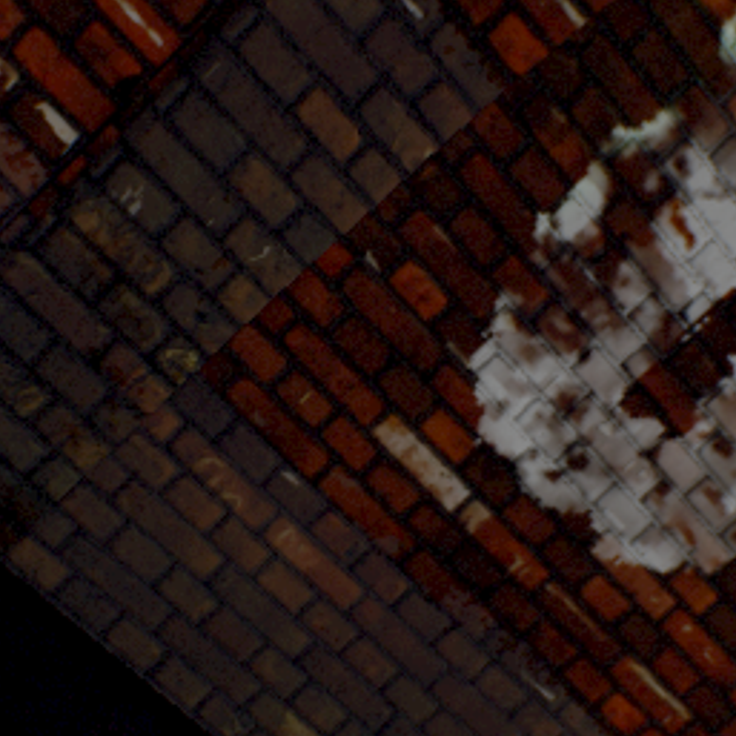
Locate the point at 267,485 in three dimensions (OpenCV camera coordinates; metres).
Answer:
(-0.24, 0.29, 2.19)

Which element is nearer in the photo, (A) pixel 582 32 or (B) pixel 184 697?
(A) pixel 582 32

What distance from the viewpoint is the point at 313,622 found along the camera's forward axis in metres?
2.29

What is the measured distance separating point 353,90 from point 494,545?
116 centimetres

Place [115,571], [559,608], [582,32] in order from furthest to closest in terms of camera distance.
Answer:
[559,608] → [115,571] → [582,32]

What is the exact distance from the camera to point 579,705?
96.7 inches

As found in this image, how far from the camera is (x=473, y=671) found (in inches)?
94.0

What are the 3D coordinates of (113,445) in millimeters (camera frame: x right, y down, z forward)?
(-544, 168, 1930)

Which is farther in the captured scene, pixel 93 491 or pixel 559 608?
pixel 559 608

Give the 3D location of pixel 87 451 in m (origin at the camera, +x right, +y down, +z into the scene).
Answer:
(-0.60, 0.18, 1.93)

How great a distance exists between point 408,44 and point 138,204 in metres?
0.61

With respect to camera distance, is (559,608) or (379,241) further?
(559,608)

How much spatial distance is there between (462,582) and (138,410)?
95 cm

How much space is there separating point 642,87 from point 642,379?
681 mm

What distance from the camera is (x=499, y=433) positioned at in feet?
7.37

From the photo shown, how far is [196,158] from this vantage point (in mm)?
1815

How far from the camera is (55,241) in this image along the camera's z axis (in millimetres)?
1818

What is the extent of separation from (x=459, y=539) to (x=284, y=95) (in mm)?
1150

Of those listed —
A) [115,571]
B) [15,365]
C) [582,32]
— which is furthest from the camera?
[115,571]

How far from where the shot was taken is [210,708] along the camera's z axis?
2.31 m

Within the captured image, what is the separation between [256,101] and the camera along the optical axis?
1.80m

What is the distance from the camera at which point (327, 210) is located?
187cm

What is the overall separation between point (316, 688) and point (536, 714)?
605mm
